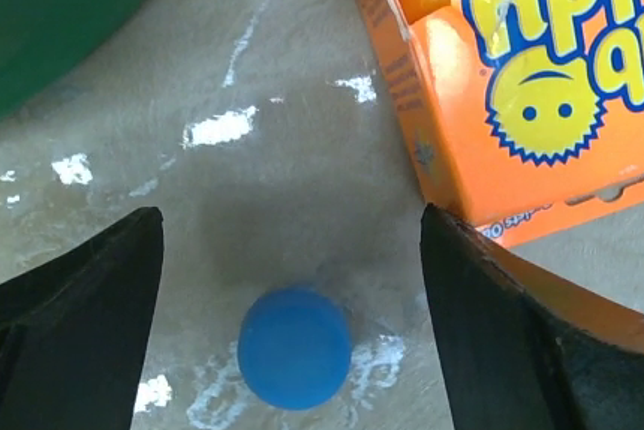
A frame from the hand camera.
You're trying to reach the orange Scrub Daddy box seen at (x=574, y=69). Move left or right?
right
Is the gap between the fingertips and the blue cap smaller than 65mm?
Yes.
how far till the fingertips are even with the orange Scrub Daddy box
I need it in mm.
13
